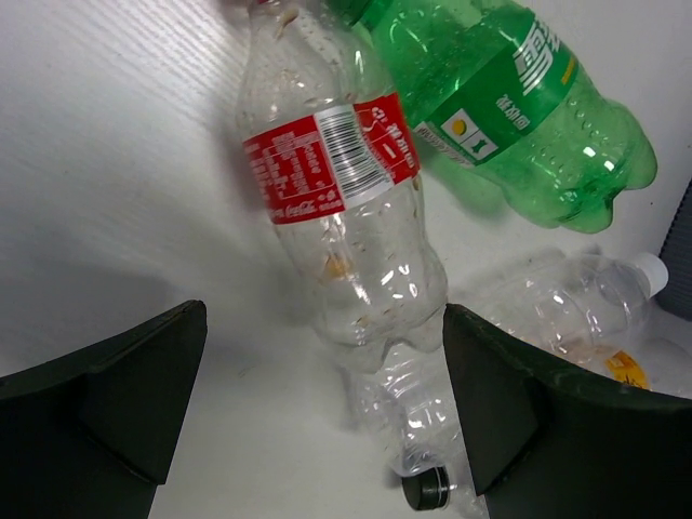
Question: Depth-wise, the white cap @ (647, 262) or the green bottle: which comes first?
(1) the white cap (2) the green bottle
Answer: 2

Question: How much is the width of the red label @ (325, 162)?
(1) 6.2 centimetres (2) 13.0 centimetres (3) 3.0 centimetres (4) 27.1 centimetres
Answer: 3

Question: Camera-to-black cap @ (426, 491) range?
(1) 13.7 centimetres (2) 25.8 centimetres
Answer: 2

